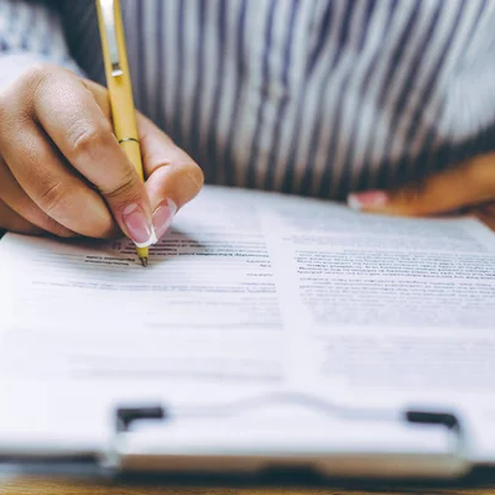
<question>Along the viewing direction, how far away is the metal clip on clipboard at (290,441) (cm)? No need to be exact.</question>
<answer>24cm</answer>
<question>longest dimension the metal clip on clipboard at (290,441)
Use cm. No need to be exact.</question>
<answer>10cm</answer>
